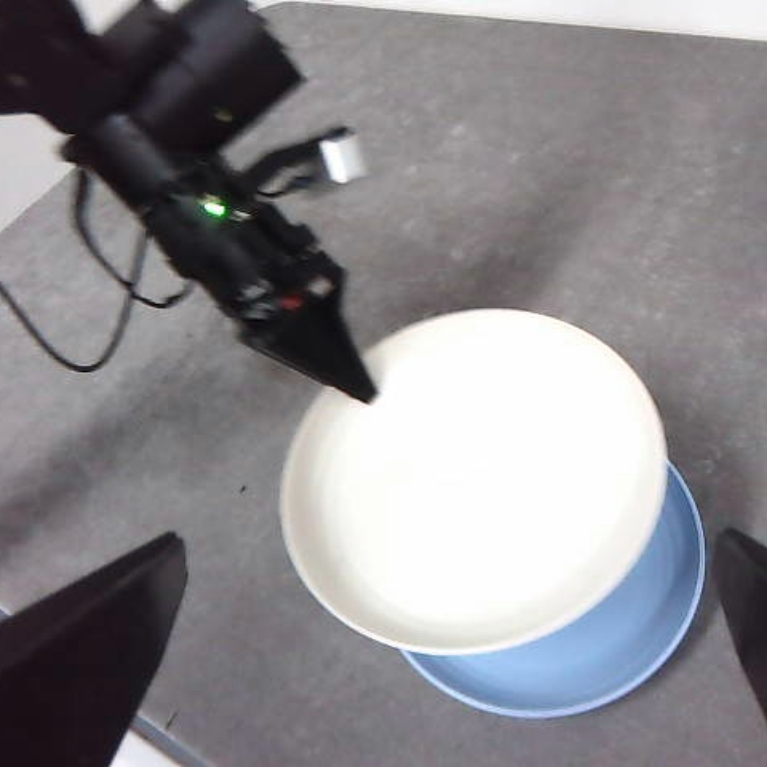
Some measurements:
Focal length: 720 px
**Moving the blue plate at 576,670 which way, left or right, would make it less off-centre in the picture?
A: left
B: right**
A

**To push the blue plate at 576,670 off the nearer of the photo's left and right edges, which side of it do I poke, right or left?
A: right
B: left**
B

